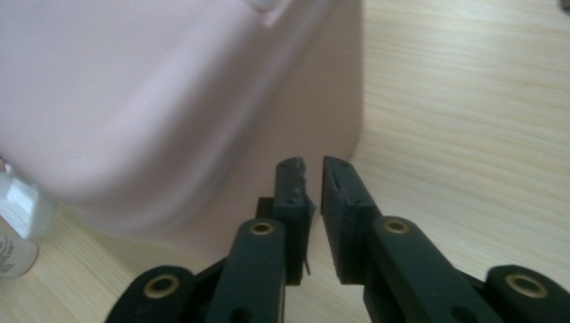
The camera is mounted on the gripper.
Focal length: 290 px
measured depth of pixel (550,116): 0.202 m
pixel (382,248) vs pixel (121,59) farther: Pixel (121,59)
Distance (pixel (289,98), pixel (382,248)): 0.056 m
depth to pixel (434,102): 0.229 m
